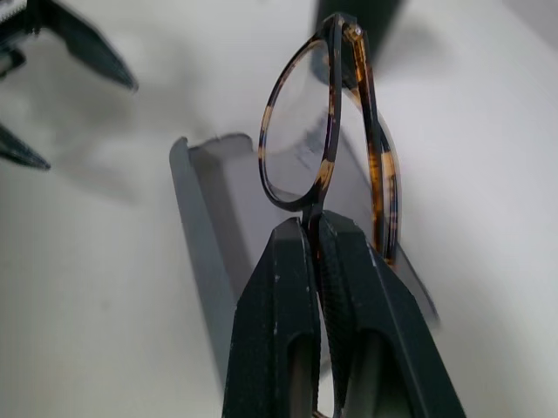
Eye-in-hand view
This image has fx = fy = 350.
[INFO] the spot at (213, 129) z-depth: 11 inches.
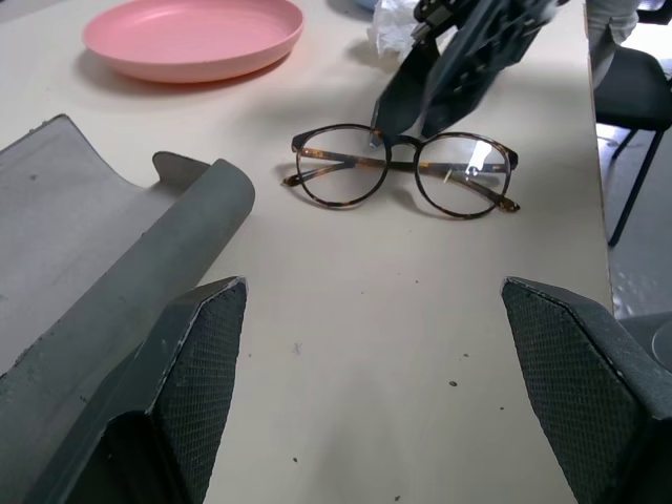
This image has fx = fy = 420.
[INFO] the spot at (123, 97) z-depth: 13 inches.
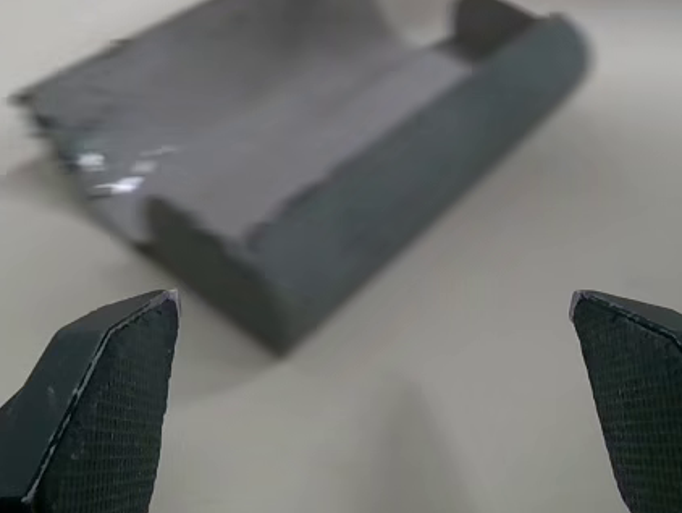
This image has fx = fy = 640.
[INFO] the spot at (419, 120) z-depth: 7 inches.
